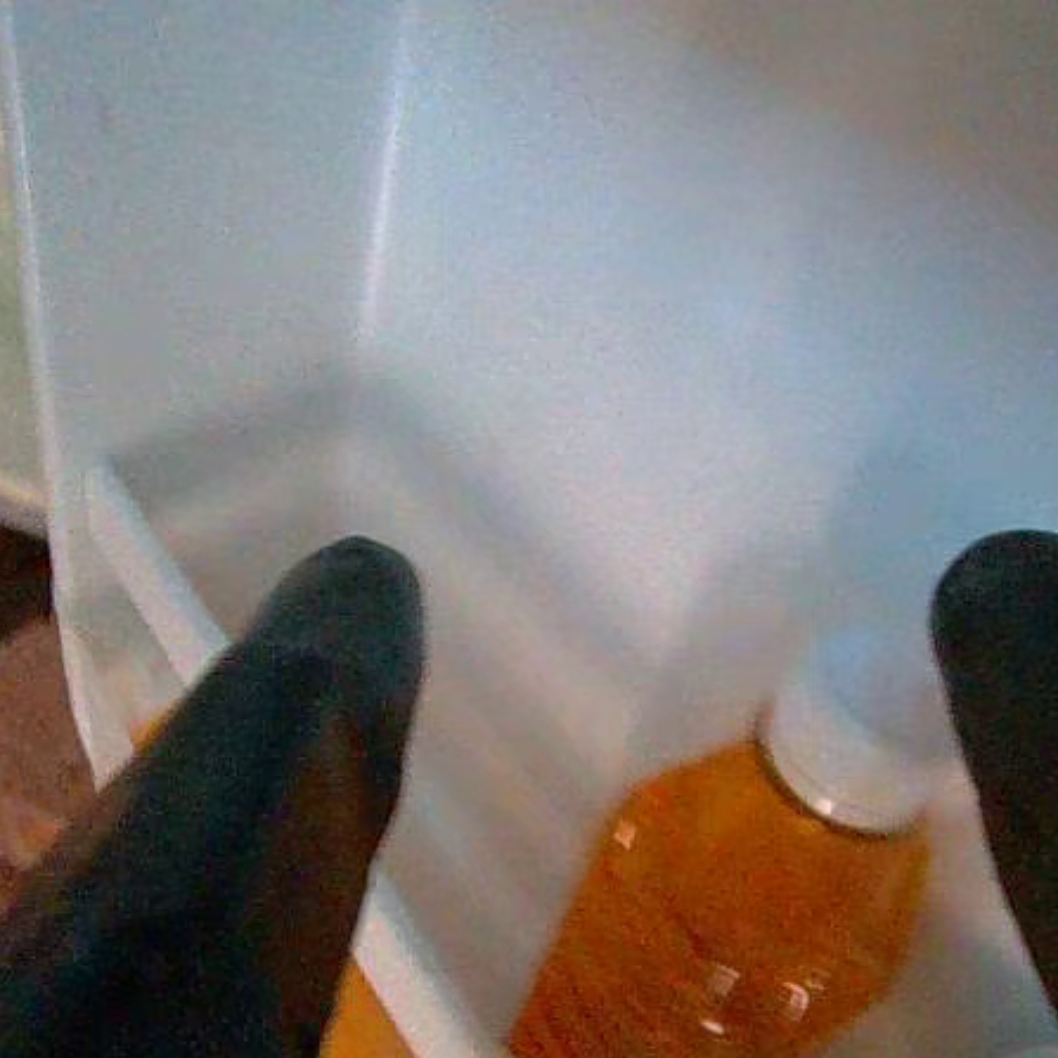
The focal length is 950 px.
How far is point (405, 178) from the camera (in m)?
0.240
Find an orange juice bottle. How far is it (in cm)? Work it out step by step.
Location: (730, 933)
Opposite edges: (645, 781), (854, 1017)
Apparent size = √((854 - 645)² + (1017 - 781)²) = 315 px
True size ≈ 5.2 cm
Distance from the camera = focal length × true size / apparent size = 950 × 5.2 / 315 = 15.7 cm
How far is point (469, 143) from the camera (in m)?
0.220
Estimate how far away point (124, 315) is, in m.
0.241
